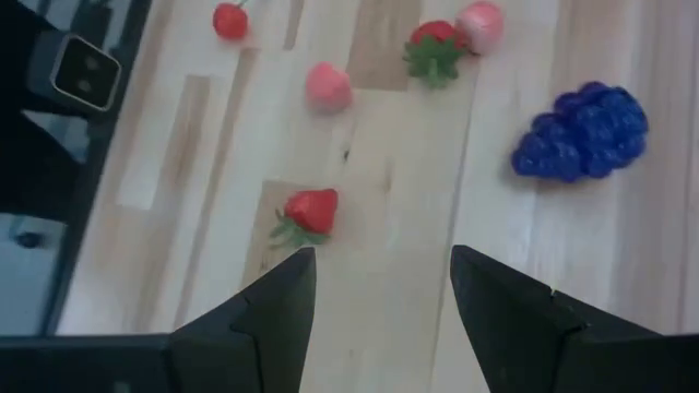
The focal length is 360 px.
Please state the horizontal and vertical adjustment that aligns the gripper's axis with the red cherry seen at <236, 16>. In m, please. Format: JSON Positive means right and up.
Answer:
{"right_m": -0.096, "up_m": 0.090}
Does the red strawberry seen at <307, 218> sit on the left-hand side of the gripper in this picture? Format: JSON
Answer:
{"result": true}
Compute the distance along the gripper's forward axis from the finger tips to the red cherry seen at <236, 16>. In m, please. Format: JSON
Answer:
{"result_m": 0.198}
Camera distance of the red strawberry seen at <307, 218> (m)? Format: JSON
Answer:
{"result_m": 0.212}
